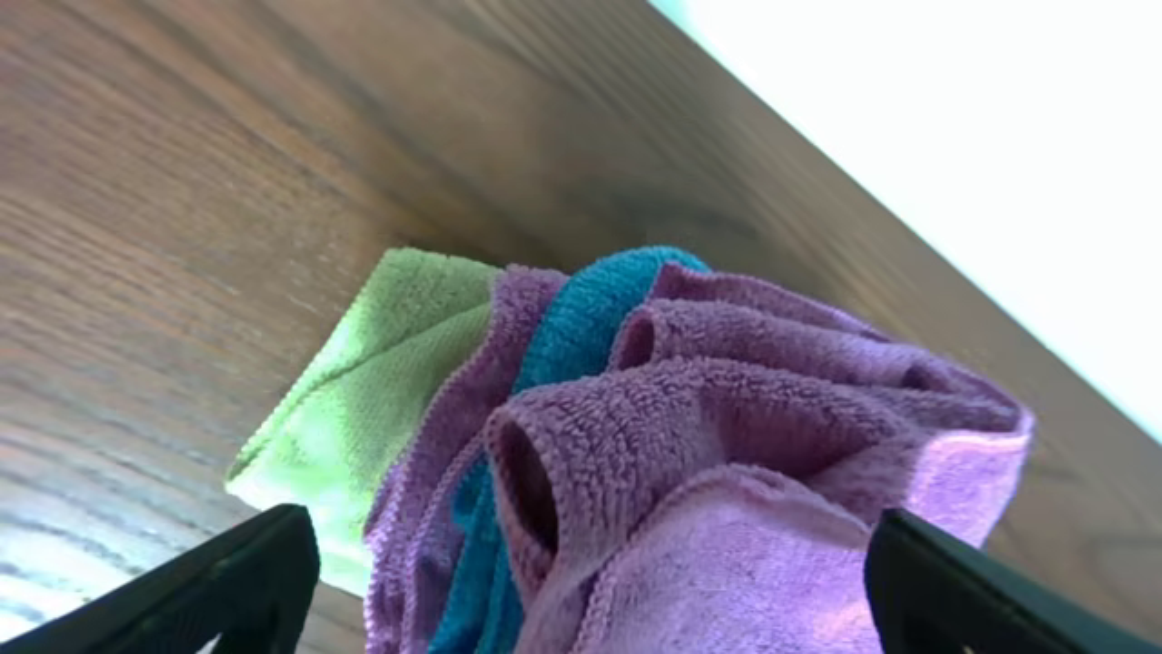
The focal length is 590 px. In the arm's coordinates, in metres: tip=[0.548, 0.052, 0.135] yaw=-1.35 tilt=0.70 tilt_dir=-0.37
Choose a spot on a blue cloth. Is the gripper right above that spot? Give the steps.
Blue cloth: pixel (607, 289)
Where the gripper would land: (535, 512)
Error right in the picture ≈ 0.029 m
Error up in the picture ≈ 0.050 m
Picture right, in the arm's axes = (cos(yaw), sin(yaw)) = (cos(-1.35), sin(-1.35)) = (0.219, -0.976)
Picture up, in the arm's axes = (-sin(yaw), cos(yaw)) = (0.976, 0.219)
Move = error right × picture right + error up × picture up = 0.029 × (0.219, -0.976) + 0.050 × (0.976, 0.219) = (0.055, -0.017) m
New position = tip + move = (0.548, 0.052) + (0.055, -0.017) = (0.603, 0.035) m
Length of the move = √(0.055² + (-0.017)²) = 0.058 m
Lined up (within 0.02 m)? 0.058 ≥ 0.02, so no
